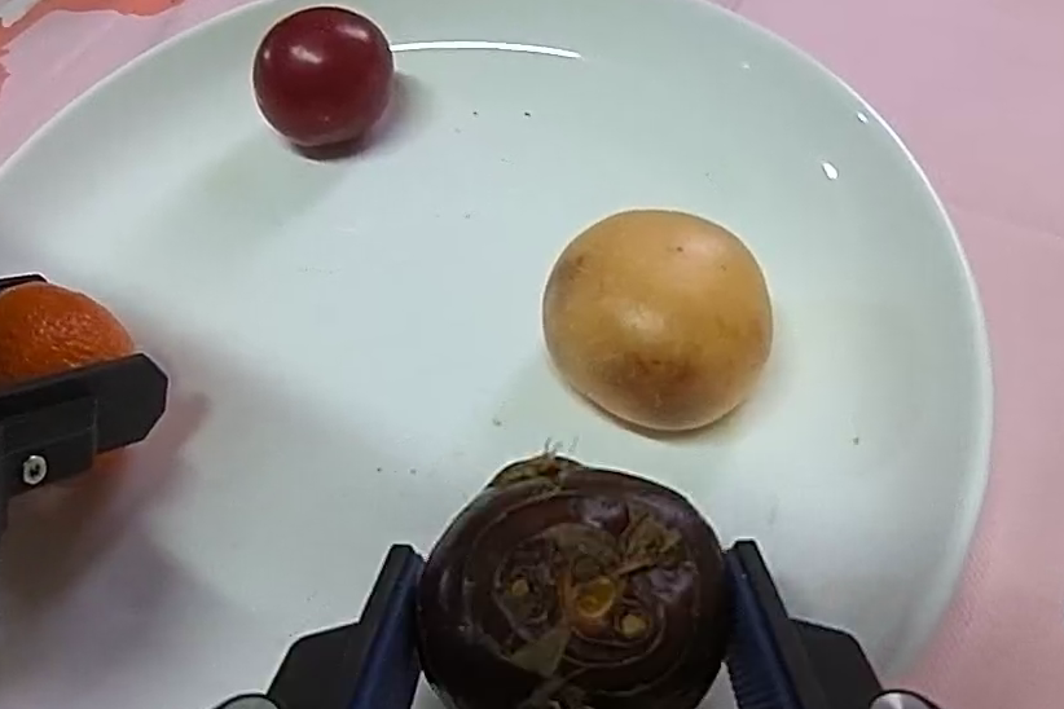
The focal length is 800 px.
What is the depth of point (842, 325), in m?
0.167
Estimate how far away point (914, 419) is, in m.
0.142
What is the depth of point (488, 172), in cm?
20.7
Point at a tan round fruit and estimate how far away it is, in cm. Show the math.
Location: (656, 318)
Endpoints: (549, 274), (767, 364)
Span in the image = √((767 − 549)² + (364 − 274)²) = 236 px
Real span ≈ 4.5 cm
Distance = focal length × real span ÷ span in the image = 800 × 4.5 ÷ 236 = 15.3 cm
